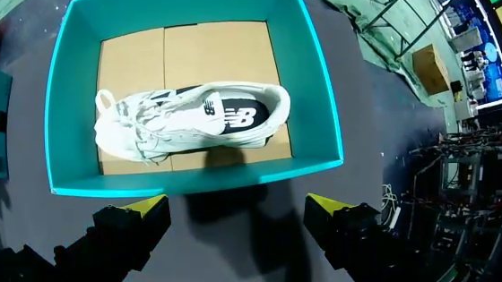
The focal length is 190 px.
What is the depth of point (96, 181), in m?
0.208
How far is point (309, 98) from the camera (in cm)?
25.4
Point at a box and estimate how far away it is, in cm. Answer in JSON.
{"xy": [195, 4], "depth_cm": 27.4}
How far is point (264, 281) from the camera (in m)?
0.302
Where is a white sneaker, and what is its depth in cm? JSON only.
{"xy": [144, 127], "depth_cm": 21.8}
